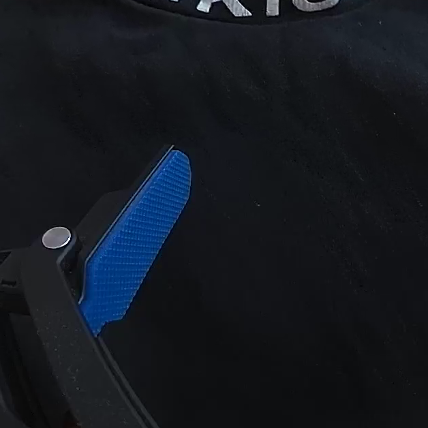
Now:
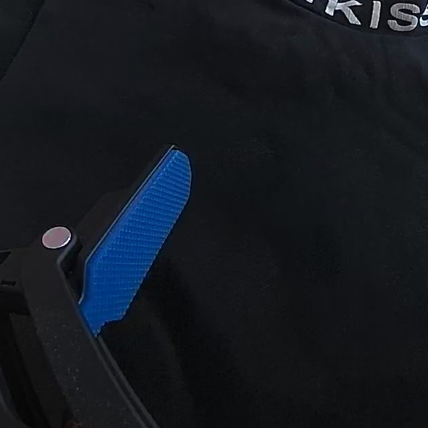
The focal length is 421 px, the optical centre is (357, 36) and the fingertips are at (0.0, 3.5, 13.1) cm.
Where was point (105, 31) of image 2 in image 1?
out of view
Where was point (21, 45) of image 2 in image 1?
out of view
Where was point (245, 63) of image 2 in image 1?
[88, 104]
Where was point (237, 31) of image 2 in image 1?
[79, 62]
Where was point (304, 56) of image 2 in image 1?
[163, 77]
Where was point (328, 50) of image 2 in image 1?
[199, 62]
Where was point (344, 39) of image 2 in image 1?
[222, 42]
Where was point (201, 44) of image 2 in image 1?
[40, 89]
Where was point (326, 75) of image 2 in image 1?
[194, 97]
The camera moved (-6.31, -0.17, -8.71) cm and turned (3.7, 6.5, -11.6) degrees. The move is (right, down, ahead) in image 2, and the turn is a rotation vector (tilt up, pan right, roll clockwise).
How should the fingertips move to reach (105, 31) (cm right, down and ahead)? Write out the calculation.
In image 1: out of view, so can't triangulate
Depth ~ 18.2 cm
Right of the camera ~ -12.5 cm
Down from the camera ~ -0.3 cm
From the fingertips = (right, down, depth) - fingertips = (-12.5, -0.3, 18.2) - (0.0, 3.5, 13.1) = (-12.5, -3.8, 5.1) cm
Would the fingertips close on that exact spot? no
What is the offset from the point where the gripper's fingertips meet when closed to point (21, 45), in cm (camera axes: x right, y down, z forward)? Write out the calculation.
In image 1: out of view, so can't triangulate
Depth ~ 15.6 cm
Right of the camera ~ -16.3 cm
Down from the camera ~ 0.4 cm
From the fingertips = (right, down, depth) - fingertips = (-16.3, 0.4, 15.6) - (0.0, 3.5, 13.1) = (-16.3, -3.1, 2.5) cm
Would the fingertips close on that exact spot? no
